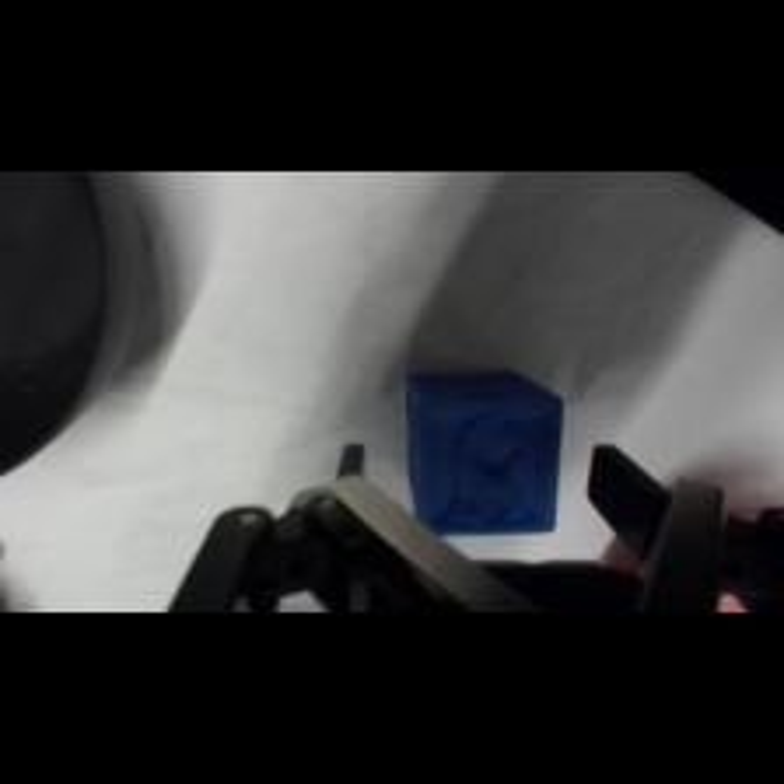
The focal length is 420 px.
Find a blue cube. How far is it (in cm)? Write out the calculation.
Pixel: (484, 449)
Edges: (411, 455), (558, 455)
Apparent size = 558 - 411 = 147 px
Actual size ≈ 5.6 cm
Depth = focal length * actual size / apparent size = 420 * 5.6 / 147 = 16.0 cm
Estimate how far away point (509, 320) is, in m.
0.20
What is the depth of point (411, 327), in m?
0.20
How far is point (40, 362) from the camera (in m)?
0.19
